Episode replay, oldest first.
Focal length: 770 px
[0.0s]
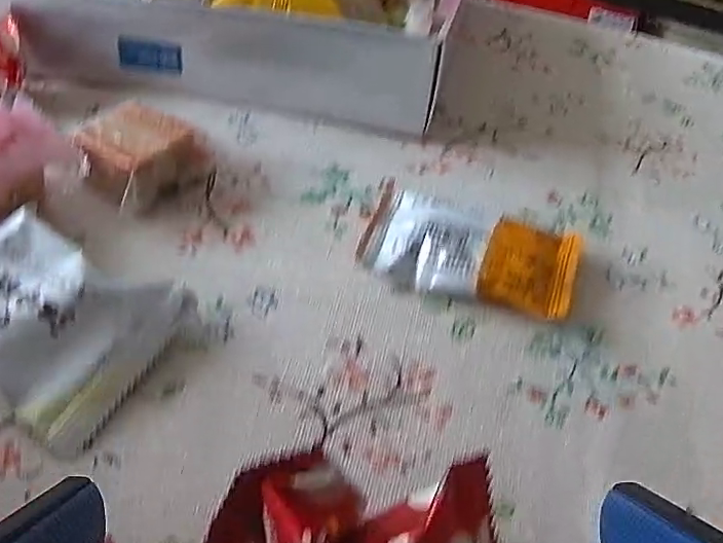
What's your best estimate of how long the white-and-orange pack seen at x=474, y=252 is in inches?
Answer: Approximately 3.0 in
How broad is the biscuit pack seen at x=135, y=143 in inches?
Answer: Approximately 1.6 in
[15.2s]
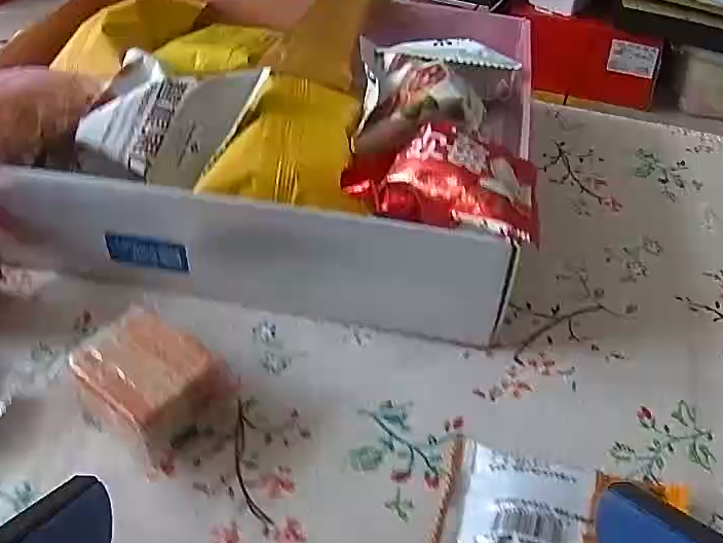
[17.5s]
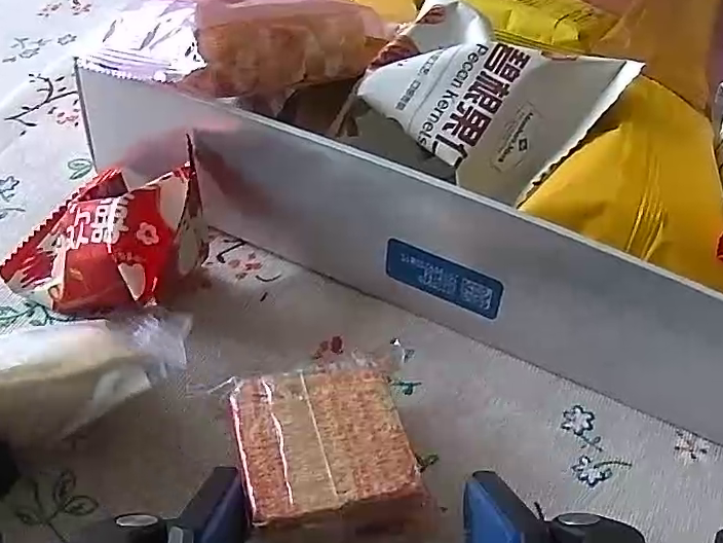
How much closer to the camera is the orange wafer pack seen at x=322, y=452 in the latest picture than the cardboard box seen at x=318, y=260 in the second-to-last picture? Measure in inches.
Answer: 4.3 in
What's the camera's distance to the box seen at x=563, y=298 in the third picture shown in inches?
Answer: Approximately 7.0 in
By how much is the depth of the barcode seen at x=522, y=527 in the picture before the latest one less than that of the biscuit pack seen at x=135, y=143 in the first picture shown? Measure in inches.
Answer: 2.3 in
